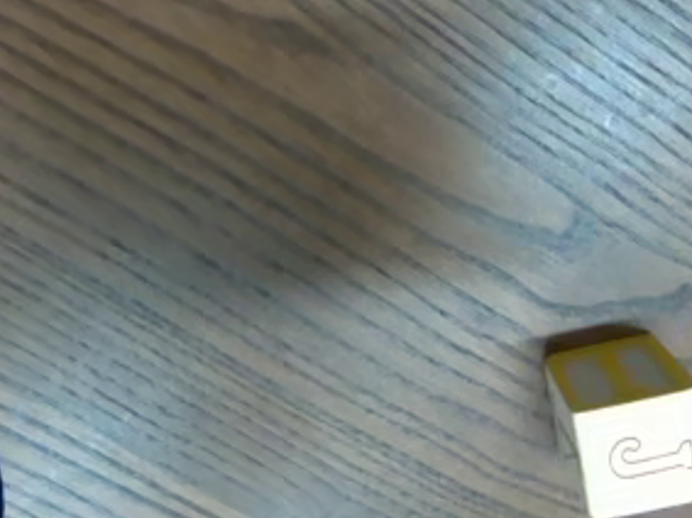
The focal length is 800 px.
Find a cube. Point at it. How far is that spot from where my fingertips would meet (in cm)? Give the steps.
Where the fingertips would meet: pixel (357, 500), depth: about 9.5 cm
Cube: pixel (619, 387), depth: about 18.7 cm
Ahead = object depth - fingertip depth = 18.7 - 9.5 = 9.2 cm
Right of the fingertips: about 6.1 cm
Down from the fingertips: about 0.6 cm
Straight-line distance = sqrt(ahead^2 + right^2 + down^2) = sqrt(9.2^2 + 6.1^2 + 0.6^2) = 11.1 cm
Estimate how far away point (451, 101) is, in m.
0.190
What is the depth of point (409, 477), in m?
0.219
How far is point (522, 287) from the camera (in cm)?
20.4
